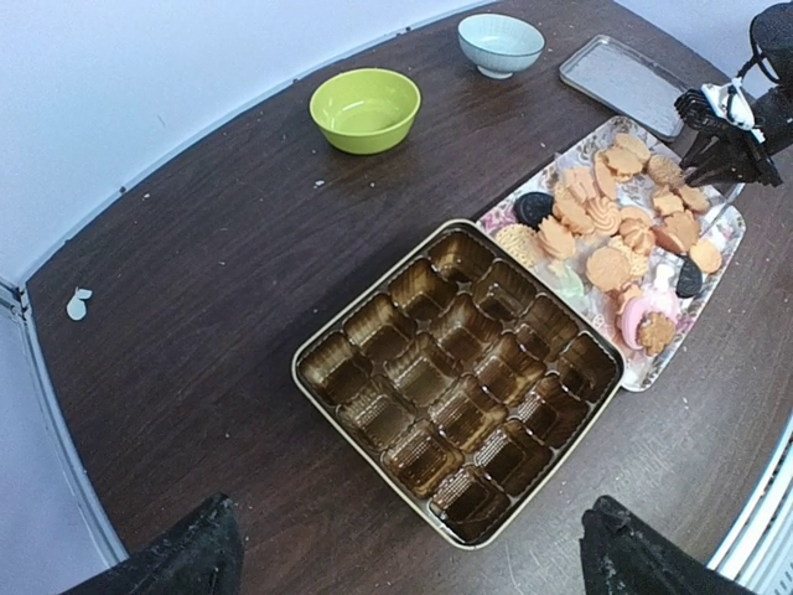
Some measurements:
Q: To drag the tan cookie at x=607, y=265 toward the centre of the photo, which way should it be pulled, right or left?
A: left
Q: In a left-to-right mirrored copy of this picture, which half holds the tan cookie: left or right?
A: left
